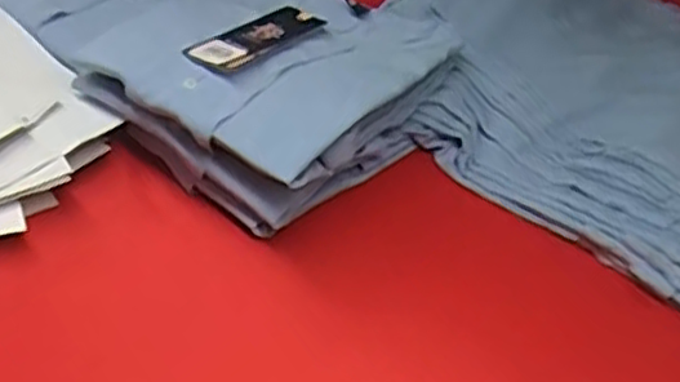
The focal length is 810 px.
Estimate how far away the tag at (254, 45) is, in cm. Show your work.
Endpoints: (199, 65), (316, 16)
Physical size ≈ 10.1 cm
Apparent size = sqrt((316 - 199)^2 + (65 - 16)^2) = 127 px
Depth = focal length * physical size / apparent size = 810 * 10.1 / 127 = 64.4 cm
